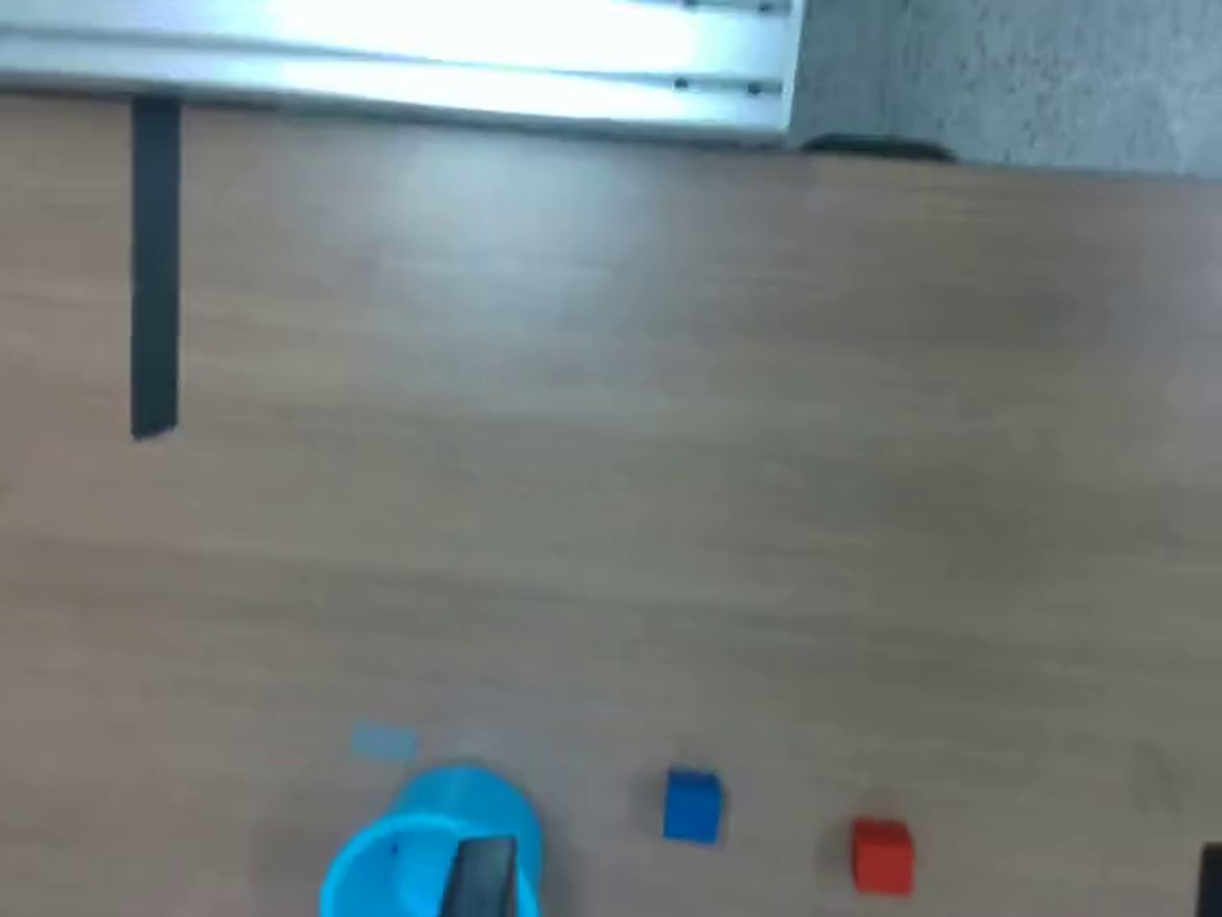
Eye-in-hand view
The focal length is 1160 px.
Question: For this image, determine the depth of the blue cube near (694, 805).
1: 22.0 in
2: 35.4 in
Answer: 1

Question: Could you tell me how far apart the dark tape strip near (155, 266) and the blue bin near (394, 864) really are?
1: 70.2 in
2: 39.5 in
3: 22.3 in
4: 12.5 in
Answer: 4

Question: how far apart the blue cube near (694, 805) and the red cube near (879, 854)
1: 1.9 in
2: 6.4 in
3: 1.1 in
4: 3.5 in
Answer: 4

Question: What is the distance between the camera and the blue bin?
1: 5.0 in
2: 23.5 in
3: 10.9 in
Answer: 2

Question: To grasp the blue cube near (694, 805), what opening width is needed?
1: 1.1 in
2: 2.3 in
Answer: 1

